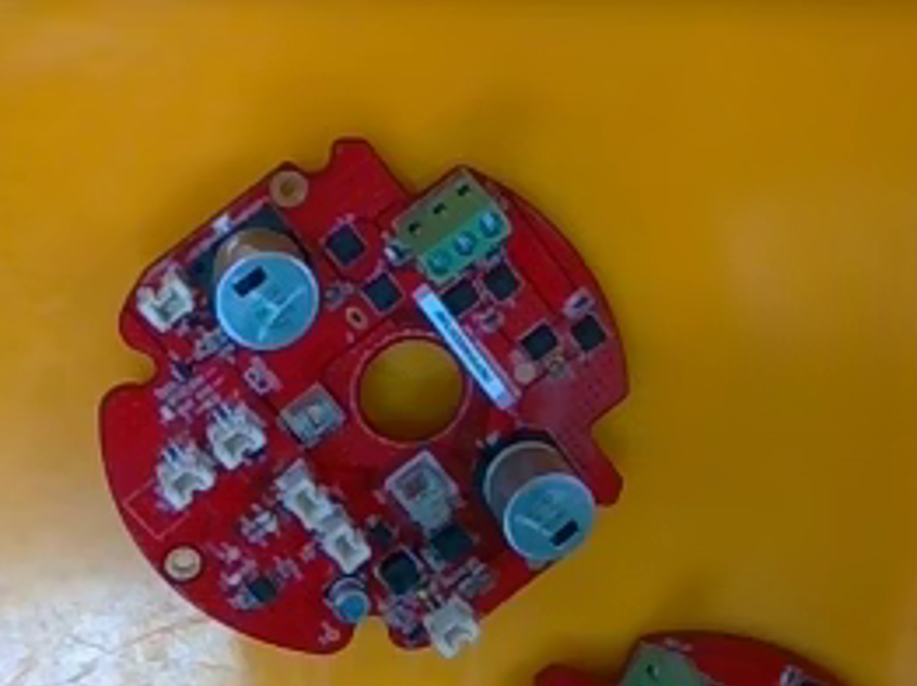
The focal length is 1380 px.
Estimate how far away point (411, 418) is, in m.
0.245
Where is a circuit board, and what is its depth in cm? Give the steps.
Location: (257, 463)
Endpoints: (168, 576), (558, 235)
Size in the image = √((558 − 168)² + (576 − 235)²) = 518 px
Real size ≈ 9.0 cm
Distance = focal length × real size ÷ size in the image = 1380 × 9.0 ÷ 518 = 24.0 cm
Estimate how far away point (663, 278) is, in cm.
24.3
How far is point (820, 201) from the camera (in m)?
0.240
